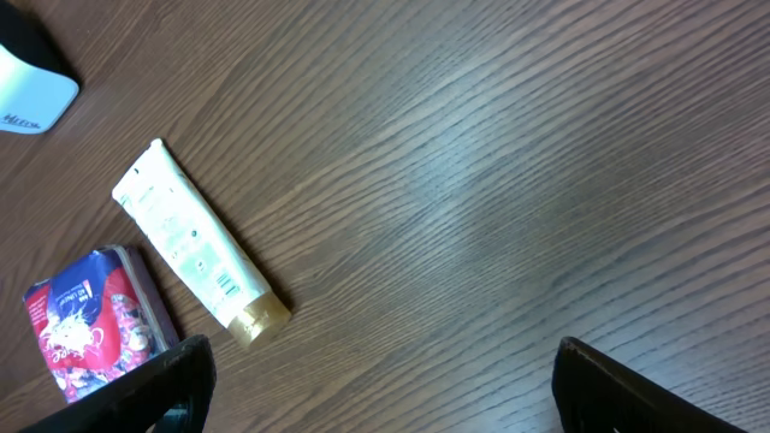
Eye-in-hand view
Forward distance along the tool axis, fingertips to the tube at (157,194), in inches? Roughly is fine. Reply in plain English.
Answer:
The axial distance from the jaws to the tube at (157,194) is 10 in.
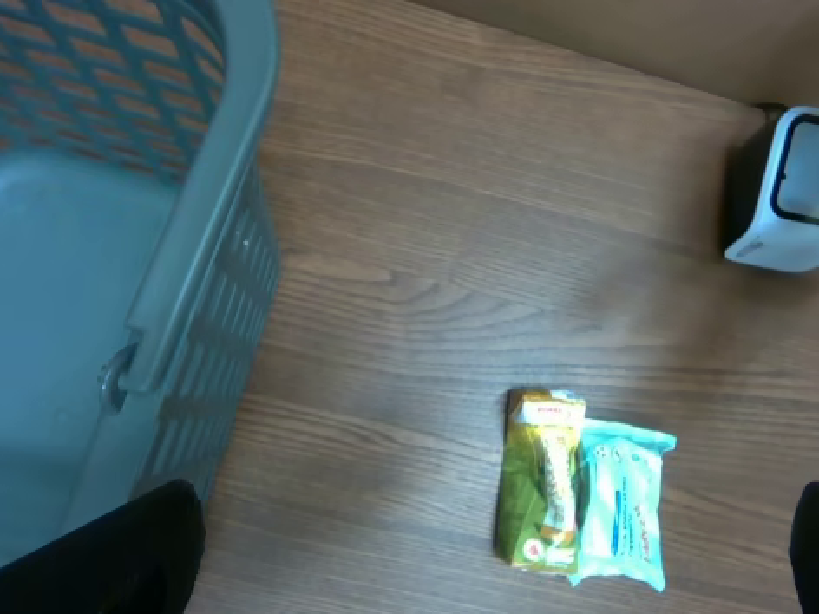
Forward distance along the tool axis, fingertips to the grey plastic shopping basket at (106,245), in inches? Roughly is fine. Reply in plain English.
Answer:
The axial distance from the jaws to the grey plastic shopping basket at (106,245) is 13 in.
